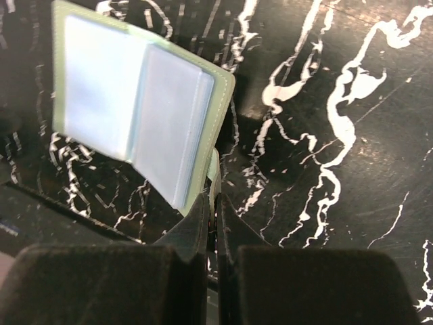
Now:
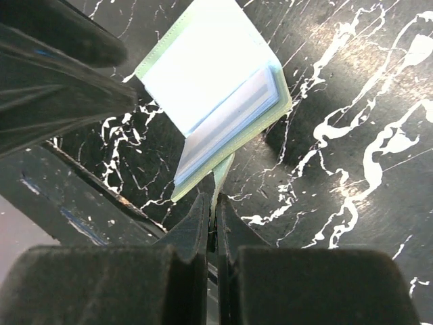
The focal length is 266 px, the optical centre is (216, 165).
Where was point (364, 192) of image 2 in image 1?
[339, 154]
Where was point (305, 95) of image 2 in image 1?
[241, 58]
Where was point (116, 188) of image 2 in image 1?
[84, 212]
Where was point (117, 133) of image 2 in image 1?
[65, 153]
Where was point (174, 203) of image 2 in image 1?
[144, 214]
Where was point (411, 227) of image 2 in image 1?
[405, 182]
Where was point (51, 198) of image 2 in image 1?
[30, 236]
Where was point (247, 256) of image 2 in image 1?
on the gripper
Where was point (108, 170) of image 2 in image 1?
[71, 195]
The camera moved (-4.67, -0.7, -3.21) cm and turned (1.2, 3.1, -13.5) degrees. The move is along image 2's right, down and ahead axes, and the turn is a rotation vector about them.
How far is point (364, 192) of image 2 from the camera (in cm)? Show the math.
Same point in image 1: (339, 154)
Lens distortion: small
Corrected for the turn = (339, 154) rotated by (-1.2, -3.1, 13.5) degrees = (321, 186)
Disparity in x = 321 - 364 = -43 px
Pixels from centre = 321 - 216 = 105 px
Depth = (focal length × move right - pixels from centre × move ahead) / disparity = (266 × (-4.67) - 105 × (-3.21)) / (-43) = (-1242.22 - (-337.05)) / (-43) = -905.17 / (-43) = 21.1 cm
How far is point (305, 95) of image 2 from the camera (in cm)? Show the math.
Same point in image 1: (241, 58)
Lens distortion: small
Corrected for the turn = (241, 58) rotated by (-1.2, -3.1, 13.5) degrees = (250, 72)
Disparity in x = 250 - 305 = -55 px
Pixels from centre = 250 - 216 = 34 px
Depth = (focal length × move right - pixels from centre × move ahead) / disparity = (266 × (-4.67) - 34 × (-3.21)) / (-55) = (-1242.22 - (-109.14)) / (-55) = -1133.08 / (-55) = 20.6 cm
